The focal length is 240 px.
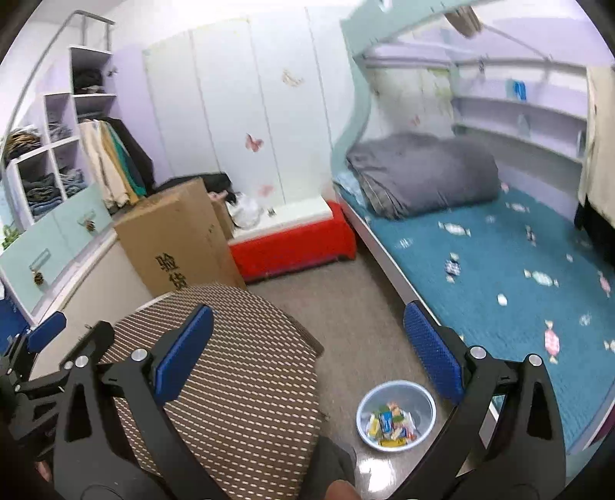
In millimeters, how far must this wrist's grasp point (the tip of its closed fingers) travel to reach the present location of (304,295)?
1353

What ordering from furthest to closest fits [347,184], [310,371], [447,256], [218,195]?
[347,184], [218,195], [447,256], [310,371]

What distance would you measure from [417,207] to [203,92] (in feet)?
4.921

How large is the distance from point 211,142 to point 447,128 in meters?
1.857

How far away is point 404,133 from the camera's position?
1.548 metres

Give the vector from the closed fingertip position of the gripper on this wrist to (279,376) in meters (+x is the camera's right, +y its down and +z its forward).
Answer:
(-0.046, 0.172, 0.179)

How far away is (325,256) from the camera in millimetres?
1573

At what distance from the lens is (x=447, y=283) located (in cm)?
72.6

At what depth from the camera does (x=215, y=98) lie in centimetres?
128.8

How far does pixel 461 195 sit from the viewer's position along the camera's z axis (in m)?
1.091

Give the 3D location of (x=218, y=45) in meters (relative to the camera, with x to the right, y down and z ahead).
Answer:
(-0.603, -1.277, 1.099)

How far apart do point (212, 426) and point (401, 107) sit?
194.5cm

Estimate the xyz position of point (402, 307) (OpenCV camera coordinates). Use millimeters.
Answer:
(510, 386, 1187)

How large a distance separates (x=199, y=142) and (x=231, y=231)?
2.203 feet

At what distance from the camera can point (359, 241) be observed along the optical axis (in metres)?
1.722

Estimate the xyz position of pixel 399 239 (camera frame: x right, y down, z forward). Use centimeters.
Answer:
(40.5, 1.2, 101.8)

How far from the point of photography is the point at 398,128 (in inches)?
61.54

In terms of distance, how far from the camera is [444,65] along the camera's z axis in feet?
4.201

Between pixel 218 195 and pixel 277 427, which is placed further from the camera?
pixel 218 195

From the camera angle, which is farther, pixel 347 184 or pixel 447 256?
pixel 347 184

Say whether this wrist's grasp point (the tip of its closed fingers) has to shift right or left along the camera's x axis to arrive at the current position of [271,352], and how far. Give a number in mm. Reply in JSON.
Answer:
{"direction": "left", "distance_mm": 63}

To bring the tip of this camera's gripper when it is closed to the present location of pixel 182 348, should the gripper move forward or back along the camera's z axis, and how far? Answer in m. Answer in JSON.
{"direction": "back", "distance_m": 0.053}

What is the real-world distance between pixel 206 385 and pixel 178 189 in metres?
0.996

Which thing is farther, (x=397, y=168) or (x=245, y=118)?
(x=245, y=118)

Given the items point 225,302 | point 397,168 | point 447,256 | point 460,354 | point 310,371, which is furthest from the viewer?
point 397,168

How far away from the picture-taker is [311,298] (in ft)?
4.629

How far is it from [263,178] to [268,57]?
873 millimetres
